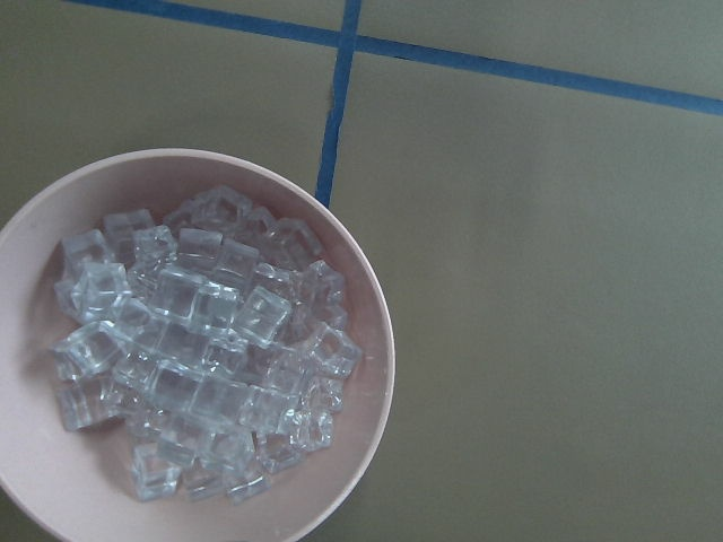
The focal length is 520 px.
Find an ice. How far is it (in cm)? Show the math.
Pixel: (156, 474)
Edge pixels: (150, 443), (162, 497)
Apparent span = sqrt((162 - 150)**2 + (497 - 443)**2) = 55 px
Real span ~ 3.1 cm
Distance from the camera = focal length * real span / apparent span = 520 * 3.1 / 55 = 29.3 cm
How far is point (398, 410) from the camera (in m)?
0.346
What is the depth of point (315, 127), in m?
0.335
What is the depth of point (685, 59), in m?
0.344
